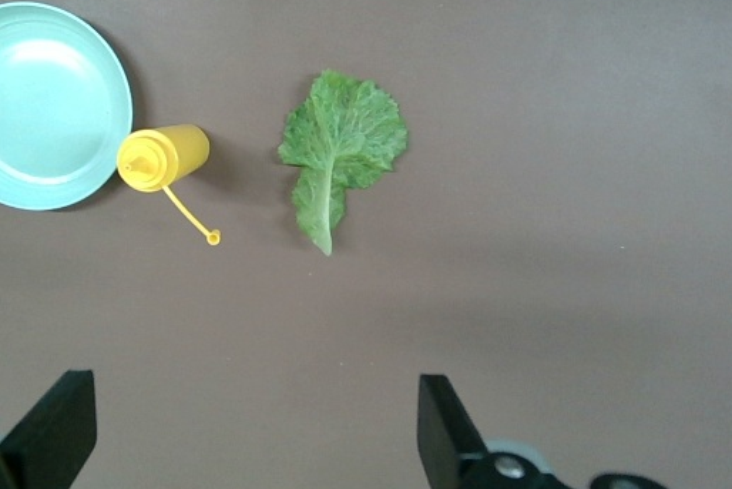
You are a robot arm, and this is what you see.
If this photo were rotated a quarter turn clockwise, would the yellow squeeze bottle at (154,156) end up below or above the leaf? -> Above.
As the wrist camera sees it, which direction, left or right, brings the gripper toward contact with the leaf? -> Right.
